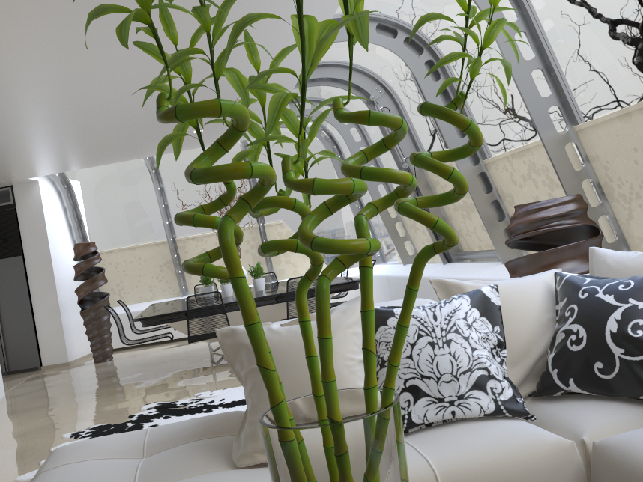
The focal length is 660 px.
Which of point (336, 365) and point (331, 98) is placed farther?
point (336, 365)

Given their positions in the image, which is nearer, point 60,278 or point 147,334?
point 60,278

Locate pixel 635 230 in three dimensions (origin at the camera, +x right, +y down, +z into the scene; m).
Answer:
(2.24, -0.08, 4.76)

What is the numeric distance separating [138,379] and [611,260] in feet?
20.0

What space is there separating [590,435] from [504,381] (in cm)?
35

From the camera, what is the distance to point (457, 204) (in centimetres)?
740

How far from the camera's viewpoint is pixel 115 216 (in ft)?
37.0

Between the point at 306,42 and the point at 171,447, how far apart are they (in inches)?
87.0

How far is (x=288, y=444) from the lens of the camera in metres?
0.86

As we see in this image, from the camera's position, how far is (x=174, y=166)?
10978 mm

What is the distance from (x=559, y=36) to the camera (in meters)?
4.67

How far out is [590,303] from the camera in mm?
2379

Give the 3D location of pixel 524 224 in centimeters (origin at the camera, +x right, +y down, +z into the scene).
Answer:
(122, -10, 403)

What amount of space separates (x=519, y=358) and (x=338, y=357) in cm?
72

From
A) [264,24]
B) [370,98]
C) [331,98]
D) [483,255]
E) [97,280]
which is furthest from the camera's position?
[97,280]

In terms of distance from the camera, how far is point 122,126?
759 cm

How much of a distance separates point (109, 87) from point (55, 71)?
2.31ft

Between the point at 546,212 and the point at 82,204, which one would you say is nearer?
the point at 546,212

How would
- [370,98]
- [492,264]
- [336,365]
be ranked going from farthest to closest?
1. [370,98]
2. [492,264]
3. [336,365]

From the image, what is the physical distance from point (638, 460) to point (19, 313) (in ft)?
33.1

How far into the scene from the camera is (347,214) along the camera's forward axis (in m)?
11.2

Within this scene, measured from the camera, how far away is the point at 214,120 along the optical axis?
1.07 m

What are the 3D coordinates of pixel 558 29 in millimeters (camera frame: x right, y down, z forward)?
(1647, -1470, 4650)
